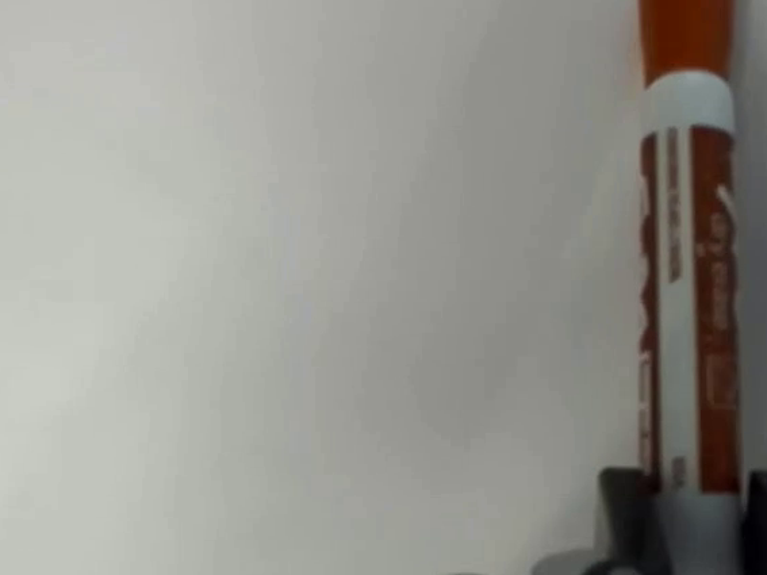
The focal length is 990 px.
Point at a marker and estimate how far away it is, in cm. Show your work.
Pixel: (689, 361)
Edge pixels: (642, 265), (734, 264)
Apparent span = sqrt((734 - 642)**2 + (265 - 264)**2) = 92 px
Real span ~ 1.6 cm
Depth = focal length * real span / apparent span = 990 * 1.6 / 92 = 17.2 cm
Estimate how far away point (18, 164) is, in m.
0.19
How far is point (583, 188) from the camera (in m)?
0.20
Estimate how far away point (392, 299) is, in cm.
19.7
